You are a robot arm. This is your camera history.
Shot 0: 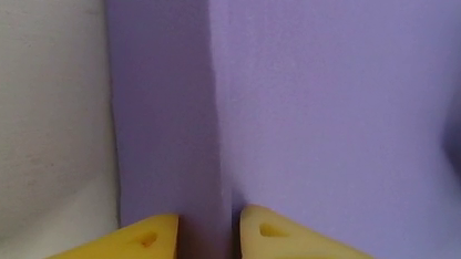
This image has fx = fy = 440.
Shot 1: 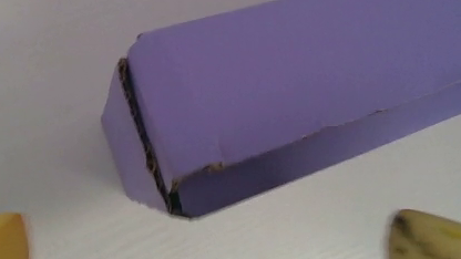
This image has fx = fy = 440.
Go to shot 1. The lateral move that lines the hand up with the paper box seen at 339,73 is 4 cm right.
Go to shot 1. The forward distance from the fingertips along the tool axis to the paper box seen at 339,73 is 4 cm.
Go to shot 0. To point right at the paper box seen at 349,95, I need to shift 4 cm right and 2 cm up.
